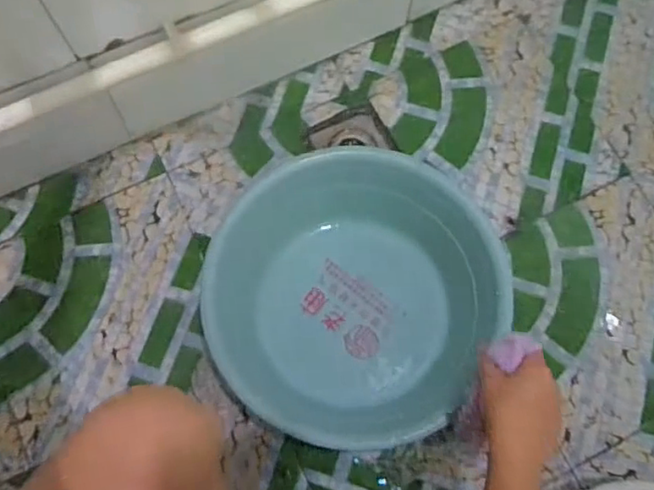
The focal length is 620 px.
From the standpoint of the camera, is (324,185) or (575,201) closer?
(324,185)

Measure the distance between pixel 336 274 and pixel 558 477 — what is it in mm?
378

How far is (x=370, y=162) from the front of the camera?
30.64 inches

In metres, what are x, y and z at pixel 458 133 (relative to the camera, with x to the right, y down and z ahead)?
(0.195, -0.166, 0.911)

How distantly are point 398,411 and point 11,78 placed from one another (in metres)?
0.606

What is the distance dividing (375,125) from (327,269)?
234 mm

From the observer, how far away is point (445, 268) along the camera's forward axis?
0.813 meters

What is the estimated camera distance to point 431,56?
0.948 m

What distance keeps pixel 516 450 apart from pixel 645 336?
15.42 inches

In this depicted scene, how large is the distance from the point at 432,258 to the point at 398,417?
211 mm

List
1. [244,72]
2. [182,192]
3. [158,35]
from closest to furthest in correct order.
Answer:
[158,35] → [182,192] → [244,72]

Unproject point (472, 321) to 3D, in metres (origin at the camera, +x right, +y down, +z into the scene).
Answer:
(0.183, 0.097, 0.778)

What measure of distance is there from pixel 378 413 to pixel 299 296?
0.180 meters

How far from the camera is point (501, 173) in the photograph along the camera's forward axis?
888 mm

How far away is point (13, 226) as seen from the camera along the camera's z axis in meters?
0.850

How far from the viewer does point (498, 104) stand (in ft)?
3.030

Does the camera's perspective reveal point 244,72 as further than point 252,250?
Yes

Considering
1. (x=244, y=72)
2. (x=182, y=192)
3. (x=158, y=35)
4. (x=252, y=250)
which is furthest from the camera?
(x=244, y=72)

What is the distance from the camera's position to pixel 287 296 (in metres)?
0.806

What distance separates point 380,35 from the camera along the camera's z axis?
37.99 inches

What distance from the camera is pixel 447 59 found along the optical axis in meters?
0.947

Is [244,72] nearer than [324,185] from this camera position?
No

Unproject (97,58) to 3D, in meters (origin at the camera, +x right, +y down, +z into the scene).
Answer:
(-0.265, -0.216, 0.713)
